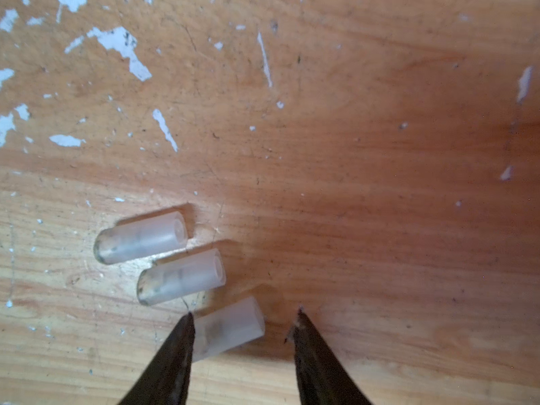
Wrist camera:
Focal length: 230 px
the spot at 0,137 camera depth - 0.091m.
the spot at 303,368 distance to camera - 0.086m.
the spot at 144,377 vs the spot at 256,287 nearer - The spot at 144,377.
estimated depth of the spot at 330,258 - 0.108m.
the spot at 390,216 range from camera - 0.107m.
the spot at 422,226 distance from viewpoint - 0.108m.
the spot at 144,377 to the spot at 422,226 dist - 0.117m.
